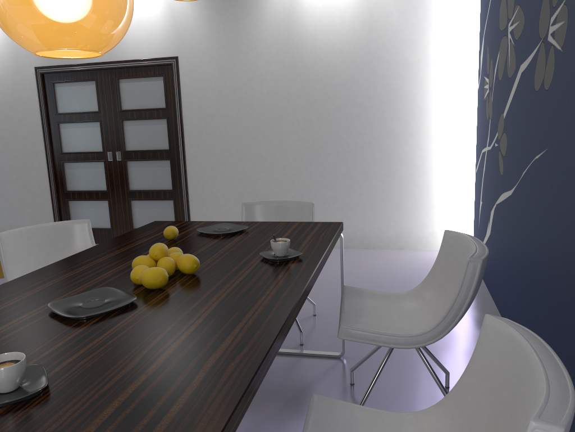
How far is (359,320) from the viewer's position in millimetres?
2150

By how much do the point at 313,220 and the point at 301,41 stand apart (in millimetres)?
2401

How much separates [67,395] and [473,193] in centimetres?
448

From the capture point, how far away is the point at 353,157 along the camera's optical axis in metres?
5.05

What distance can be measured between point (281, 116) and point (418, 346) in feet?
11.7

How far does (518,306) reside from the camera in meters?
2.84

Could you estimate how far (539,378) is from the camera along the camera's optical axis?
101 centimetres

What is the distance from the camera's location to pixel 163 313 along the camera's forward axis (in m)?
1.48

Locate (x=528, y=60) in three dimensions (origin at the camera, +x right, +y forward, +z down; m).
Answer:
(1.27, 2.64, -0.82)

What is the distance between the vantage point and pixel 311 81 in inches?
197

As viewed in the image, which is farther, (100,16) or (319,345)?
(319,345)

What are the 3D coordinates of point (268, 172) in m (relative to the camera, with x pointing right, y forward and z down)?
(-0.21, 5.28, -0.46)

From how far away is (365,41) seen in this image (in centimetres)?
482

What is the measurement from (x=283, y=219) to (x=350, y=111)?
2011 millimetres

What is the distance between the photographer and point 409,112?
4.85 m

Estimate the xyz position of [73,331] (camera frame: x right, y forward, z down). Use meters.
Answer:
(-0.59, 1.38, 0.32)

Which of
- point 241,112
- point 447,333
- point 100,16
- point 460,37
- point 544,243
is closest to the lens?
point 100,16

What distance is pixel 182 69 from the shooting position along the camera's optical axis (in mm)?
5275

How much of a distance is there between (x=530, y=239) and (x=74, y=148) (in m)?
4.99

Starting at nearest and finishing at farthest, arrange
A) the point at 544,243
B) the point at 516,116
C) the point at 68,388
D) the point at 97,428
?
the point at 97,428, the point at 68,388, the point at 544,243, the point at 516,116

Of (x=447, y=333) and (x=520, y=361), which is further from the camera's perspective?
(x=447, y=333)

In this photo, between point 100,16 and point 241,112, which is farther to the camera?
point 241,112

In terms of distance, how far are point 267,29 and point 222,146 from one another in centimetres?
128
